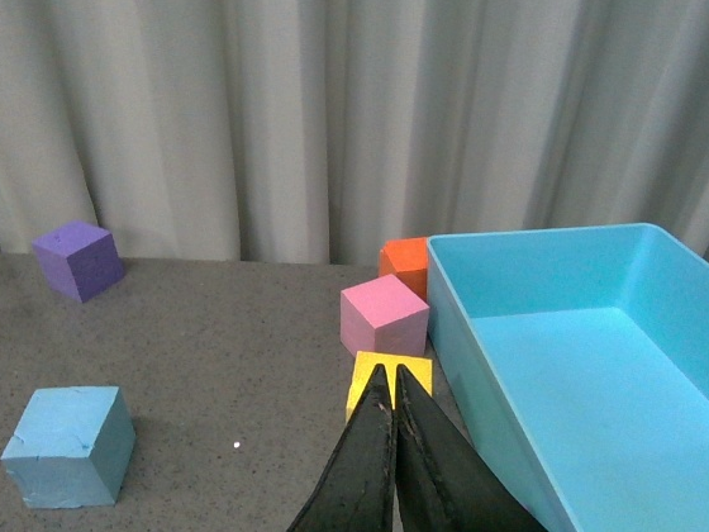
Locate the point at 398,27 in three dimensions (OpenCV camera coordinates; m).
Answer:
(0.043, -0.236, 0.497)

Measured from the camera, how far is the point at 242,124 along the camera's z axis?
56.4 centimetres

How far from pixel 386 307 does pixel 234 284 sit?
8.59 inches

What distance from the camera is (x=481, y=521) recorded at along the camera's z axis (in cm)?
6.3

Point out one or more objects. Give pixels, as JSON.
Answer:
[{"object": "yellow cube", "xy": [389, 379]}]

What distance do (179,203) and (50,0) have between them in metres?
0.23

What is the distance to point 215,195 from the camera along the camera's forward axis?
58.2 centimetres

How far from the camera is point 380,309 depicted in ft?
1.46

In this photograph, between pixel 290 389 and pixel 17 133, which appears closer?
pixel 290 389

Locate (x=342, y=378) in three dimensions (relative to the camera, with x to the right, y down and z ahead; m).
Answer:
(-0.011, 0.103, 0.463)

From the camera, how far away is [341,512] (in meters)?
0.06

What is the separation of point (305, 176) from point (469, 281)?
0.694 feet

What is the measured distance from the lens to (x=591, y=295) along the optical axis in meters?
0.55

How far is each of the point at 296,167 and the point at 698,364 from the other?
0.43m

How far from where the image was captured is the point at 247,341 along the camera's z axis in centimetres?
50.2

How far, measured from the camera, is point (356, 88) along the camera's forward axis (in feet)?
1.81

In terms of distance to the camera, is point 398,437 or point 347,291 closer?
point 398,437

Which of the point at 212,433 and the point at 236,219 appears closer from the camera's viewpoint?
the point at 212,433
